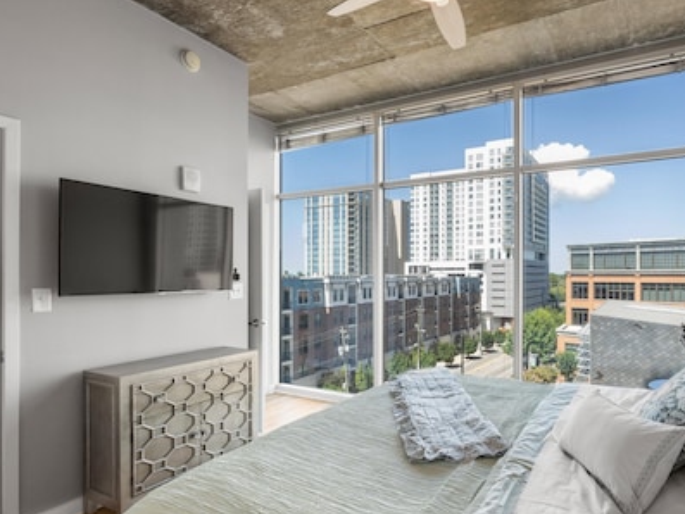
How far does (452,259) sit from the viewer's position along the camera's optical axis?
391cm

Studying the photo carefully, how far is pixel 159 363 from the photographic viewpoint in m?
2.82

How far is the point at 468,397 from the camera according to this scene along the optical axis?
73.8 inches

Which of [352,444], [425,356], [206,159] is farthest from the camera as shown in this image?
[425,356]

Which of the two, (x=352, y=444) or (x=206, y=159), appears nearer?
(x=352, y=444)

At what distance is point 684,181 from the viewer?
2.78 m

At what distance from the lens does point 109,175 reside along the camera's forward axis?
285 centimetres

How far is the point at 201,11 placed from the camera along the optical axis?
303 centimetres

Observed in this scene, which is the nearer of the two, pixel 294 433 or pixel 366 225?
pixel 294 433

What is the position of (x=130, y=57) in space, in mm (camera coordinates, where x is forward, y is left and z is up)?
(2994, 1230, 1191)

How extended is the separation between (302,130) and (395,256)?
1703 millimetres

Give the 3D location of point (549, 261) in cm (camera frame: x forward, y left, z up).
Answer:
(330, -170, -4)

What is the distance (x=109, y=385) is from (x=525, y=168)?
320cm

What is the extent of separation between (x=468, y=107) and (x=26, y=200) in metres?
3.15

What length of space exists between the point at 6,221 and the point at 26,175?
0.26 metres

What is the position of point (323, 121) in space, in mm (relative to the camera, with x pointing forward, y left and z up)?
(4651, 137, 1372)

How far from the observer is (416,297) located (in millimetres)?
4189

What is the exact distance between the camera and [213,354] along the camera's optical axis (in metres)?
3.06

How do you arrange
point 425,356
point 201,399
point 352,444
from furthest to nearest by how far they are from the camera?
point 425,356 > point 201,399 > point 352,444

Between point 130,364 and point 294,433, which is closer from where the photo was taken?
point 294,433

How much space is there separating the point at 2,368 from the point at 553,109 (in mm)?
3854

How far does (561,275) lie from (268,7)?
277 cm

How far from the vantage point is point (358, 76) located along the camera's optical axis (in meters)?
3.78
